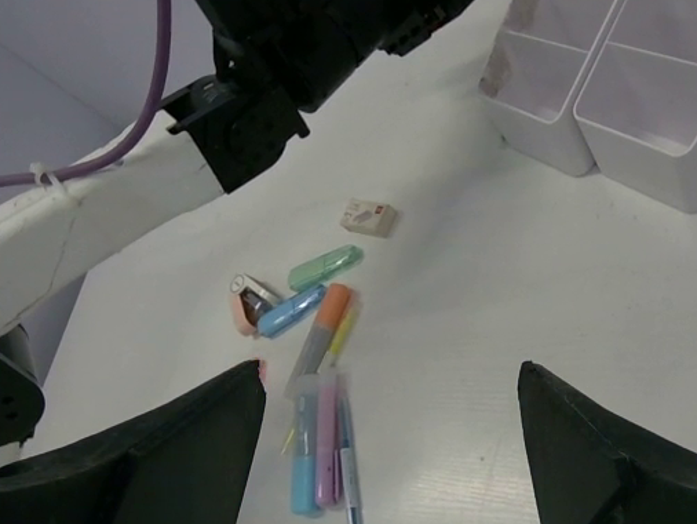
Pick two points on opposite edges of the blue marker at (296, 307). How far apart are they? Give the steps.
Physical span ≈ 8.3 cm
Opposite edges: (260, 332), (325, 288)
Span in pixels = √((325 − 260)² + (332 − 288)²) = 78 px
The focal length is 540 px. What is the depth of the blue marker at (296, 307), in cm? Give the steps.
Depth = focal length × physical span / span in pixels = 540 × 8.3 / 78 = 57.5 cm
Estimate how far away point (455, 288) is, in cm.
46.2
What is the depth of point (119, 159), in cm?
31.9
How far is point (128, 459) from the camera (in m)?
0.081
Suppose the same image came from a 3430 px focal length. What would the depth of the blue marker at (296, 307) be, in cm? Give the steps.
Depth = focal length × physical span / span in pixels = 3430 × 8.3 / 78 = 365.0 cm
